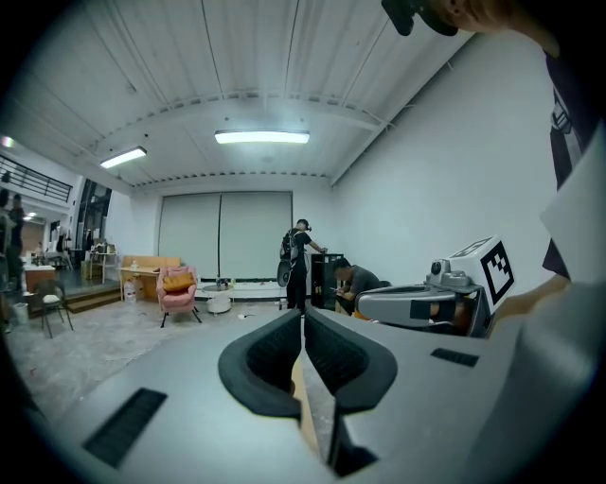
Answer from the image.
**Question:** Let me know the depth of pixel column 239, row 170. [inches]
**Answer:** 123.3in.

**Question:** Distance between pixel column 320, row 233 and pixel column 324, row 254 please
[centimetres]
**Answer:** 91.6cm.

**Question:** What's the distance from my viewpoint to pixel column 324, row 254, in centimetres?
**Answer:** 272.4cm.

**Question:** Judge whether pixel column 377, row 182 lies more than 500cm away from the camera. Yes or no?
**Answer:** No.

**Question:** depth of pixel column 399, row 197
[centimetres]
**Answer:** 162.2cm.

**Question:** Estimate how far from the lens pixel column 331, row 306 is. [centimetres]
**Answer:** 265.7cm.

